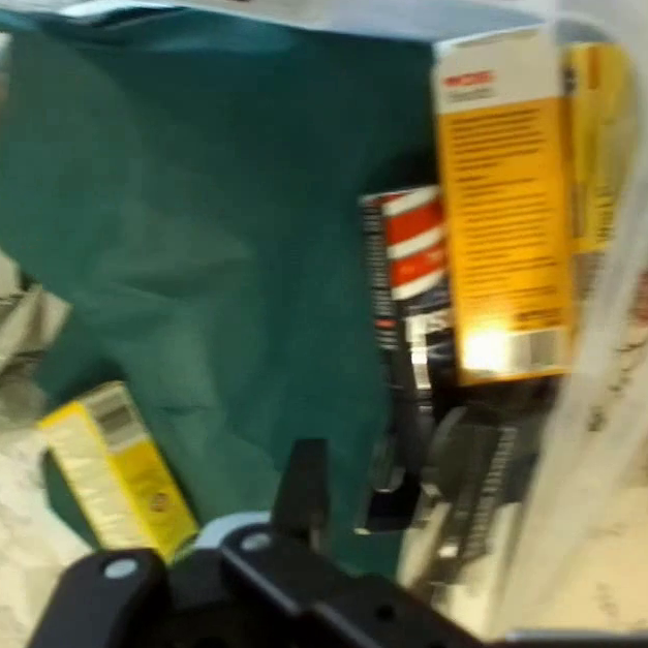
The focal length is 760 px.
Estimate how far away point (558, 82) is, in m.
0.29
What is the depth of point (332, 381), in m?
0.33
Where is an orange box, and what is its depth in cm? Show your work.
Position in the image: (510, 215)
Edges: (495, 34), (518, 380)
Apparent size = sqrt((518 - 495)^2 + (380 - 34)^2) = 347 px
True size ≈ 13.6 cm
Distance from the camera = focal length * true size / apparent size = 760 * 13.6 / 347 = 29.8 cm
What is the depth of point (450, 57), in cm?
28.9
